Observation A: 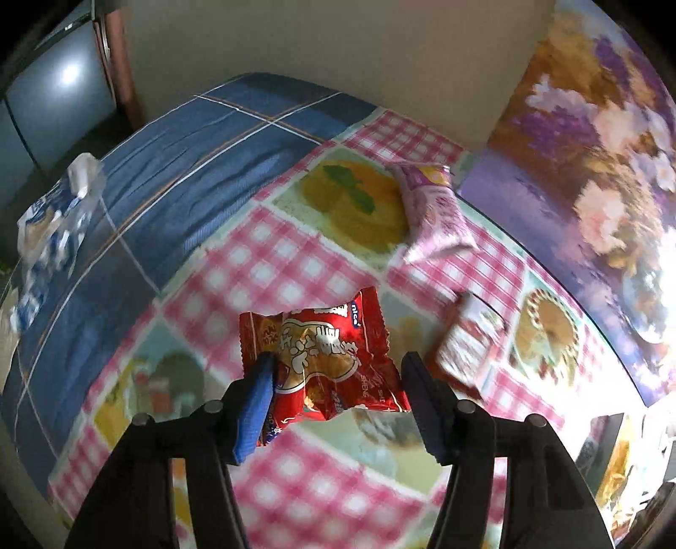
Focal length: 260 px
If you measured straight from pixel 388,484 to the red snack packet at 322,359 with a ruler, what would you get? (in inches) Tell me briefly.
Best guess: 4.5 inches.
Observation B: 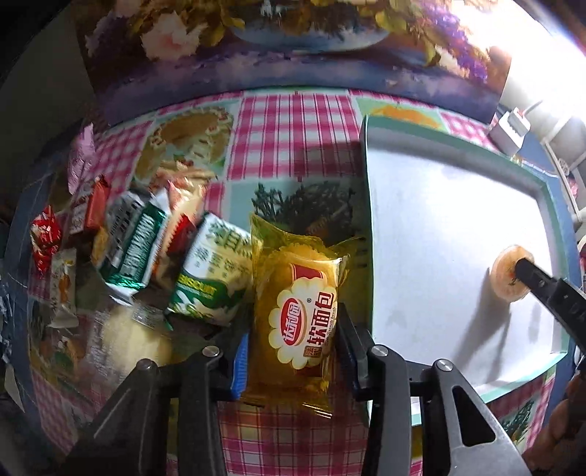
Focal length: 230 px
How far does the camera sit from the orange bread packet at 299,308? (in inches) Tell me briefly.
It's roughly 3.8 inches from the lens.
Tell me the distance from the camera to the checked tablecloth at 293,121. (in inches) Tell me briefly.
7.7 inches or so.
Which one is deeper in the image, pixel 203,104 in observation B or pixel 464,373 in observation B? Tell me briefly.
pixel 203,104 in observation B
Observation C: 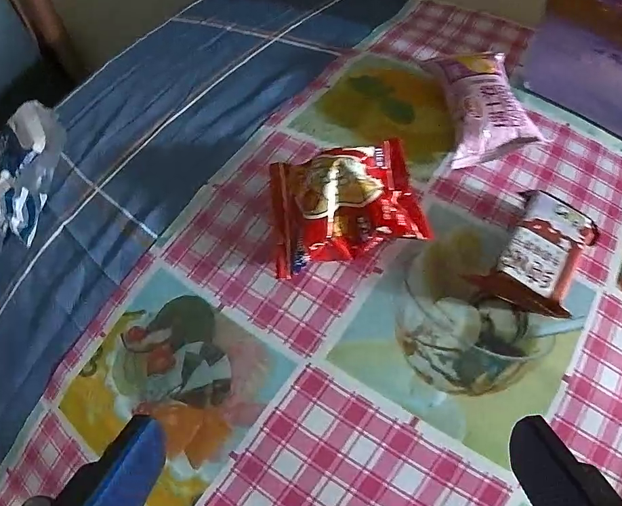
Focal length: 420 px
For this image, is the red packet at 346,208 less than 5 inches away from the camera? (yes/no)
No.
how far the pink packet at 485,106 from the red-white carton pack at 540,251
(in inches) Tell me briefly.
Around 4.1 inches.
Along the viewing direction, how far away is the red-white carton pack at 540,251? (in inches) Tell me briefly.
7.5 inches.
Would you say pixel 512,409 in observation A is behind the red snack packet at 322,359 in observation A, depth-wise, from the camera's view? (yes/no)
Yes.
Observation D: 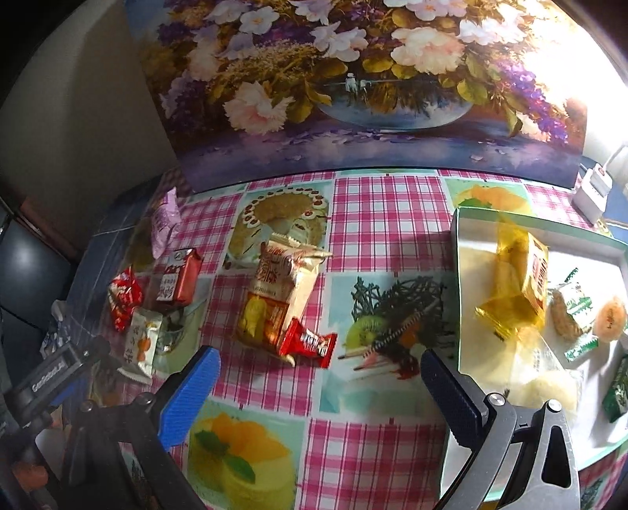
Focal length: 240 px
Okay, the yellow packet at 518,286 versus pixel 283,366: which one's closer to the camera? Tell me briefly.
The yellow packet at 518,286 is nearer.
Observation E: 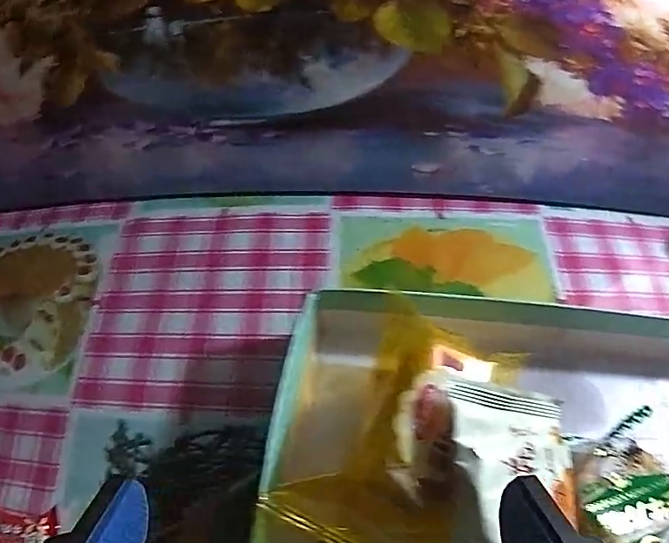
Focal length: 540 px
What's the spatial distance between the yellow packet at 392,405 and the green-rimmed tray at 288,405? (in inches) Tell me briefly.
1.8 inches
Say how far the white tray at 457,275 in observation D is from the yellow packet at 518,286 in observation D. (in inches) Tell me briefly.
Around 1.9 inches, point to point.
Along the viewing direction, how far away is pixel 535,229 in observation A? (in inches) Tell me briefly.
Pixel 535,229 in observation A sits about 8.5 inches away.
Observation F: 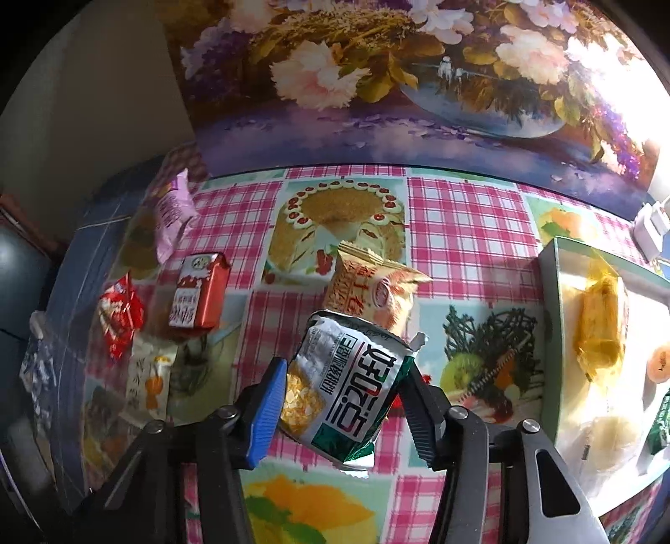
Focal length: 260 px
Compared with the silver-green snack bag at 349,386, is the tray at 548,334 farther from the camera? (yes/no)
Yes.
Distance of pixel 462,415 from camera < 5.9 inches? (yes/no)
Yes.
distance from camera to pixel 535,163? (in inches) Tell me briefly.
Close to 7.1 inches.
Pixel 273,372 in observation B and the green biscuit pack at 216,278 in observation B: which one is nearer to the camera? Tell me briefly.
The closer one is pixel 273,372 in observation B.
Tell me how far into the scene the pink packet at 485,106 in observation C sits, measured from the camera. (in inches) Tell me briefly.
Maybe 9.3 inches.
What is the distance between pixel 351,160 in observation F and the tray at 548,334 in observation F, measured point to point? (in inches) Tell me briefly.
Looks like 9.3 inches.
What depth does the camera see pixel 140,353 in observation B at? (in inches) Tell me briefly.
Pixel 140,353 in observation B sits about 4.4 inches away.
